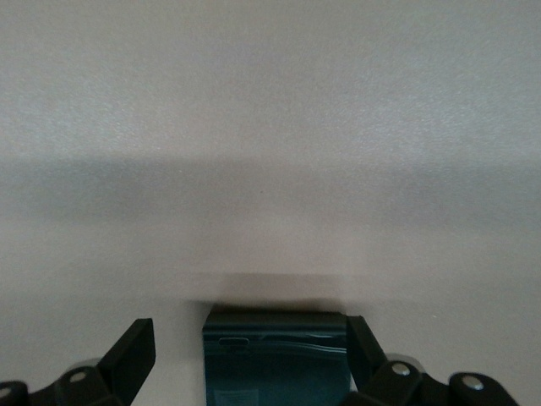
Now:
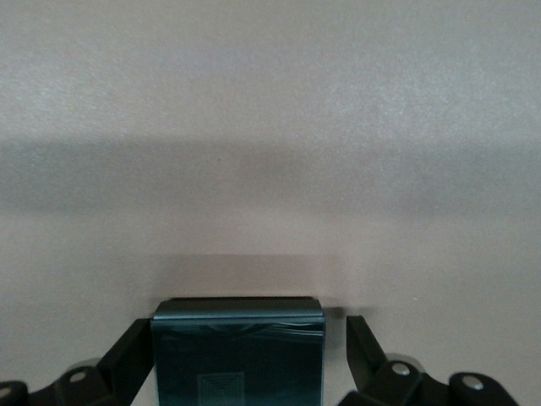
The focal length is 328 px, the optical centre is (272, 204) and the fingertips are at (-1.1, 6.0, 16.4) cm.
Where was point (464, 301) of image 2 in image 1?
[470, 308]
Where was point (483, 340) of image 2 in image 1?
[487, 345]
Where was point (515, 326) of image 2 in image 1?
[518, 332]
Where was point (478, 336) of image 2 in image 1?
[483, 341]
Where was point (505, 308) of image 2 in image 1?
[509, 314]
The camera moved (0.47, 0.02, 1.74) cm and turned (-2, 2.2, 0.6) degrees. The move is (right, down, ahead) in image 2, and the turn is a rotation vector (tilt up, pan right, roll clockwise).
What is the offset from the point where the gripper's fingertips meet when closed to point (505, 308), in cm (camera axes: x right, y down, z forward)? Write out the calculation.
In image 1: (509, 314)
Lens distortion: small, but the parallax is too slight for a reliable depth
Depth ~ 14.8 cm
Right of the camera ~ 10.7 cm
Down from the camera ~ 4.8 cm
From the fingertips = (right, down, depth) - fingertips = (10.7, 4.8, 14.8) - (-1.1, 6.0, 16.4) = (11.8, -1.2, -1.6) cm
Between the fingers? no
